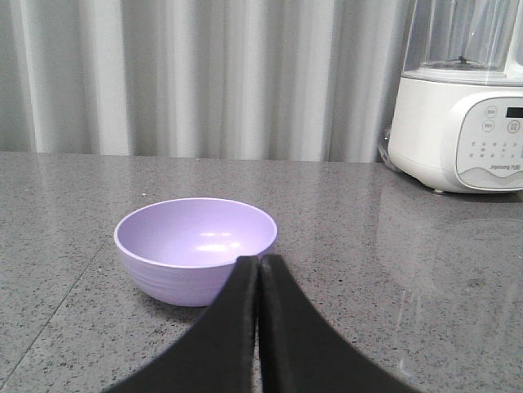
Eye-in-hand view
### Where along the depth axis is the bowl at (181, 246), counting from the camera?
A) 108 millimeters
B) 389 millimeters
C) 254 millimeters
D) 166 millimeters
B

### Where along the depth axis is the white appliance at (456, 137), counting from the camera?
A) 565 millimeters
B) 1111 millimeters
A

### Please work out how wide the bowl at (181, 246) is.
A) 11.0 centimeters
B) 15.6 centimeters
A

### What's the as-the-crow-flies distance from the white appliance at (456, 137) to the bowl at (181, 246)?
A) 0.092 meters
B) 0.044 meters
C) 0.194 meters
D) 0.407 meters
D

